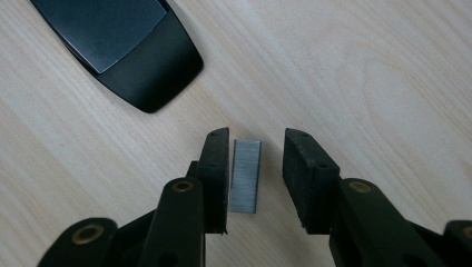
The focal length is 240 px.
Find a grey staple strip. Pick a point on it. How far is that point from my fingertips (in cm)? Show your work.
Where the fingertips would meet: pixel (254, 147), depth ≈ 11.2 cm
Grey staple strip: pixel (246, 158), depth ≈ 9.3 cm
Ahead = object depth - fingertip depth = 9.3 - 11.2 = -1.9 cm
Right of the fingertips ≈ -0.5 cm
Down from the fingertips ≈ 0.3 cm
Straight-line distance = √(ahead² + right² + down²) = √((-1.9)² + (-0.5)² + 0.3²) = 2.0 cm
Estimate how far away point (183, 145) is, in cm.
12.2
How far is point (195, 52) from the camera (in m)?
0.113
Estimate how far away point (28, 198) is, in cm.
12.4
